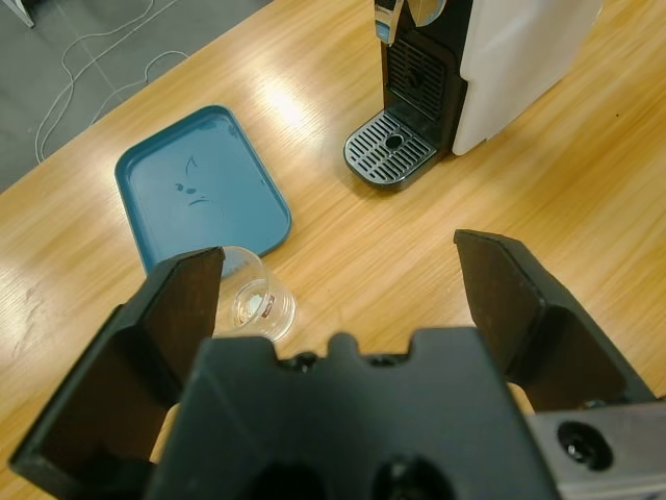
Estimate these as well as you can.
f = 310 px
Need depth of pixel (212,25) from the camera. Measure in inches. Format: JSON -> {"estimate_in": 68.7}
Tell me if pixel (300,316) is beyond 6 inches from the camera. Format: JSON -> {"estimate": true}
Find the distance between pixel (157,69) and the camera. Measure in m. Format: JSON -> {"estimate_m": 1.689}
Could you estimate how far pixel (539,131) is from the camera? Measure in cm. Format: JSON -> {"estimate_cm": 33.5}
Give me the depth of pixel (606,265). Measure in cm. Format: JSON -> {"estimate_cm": 27.8}
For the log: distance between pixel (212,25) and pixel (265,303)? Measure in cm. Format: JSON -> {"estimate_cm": 218.0}
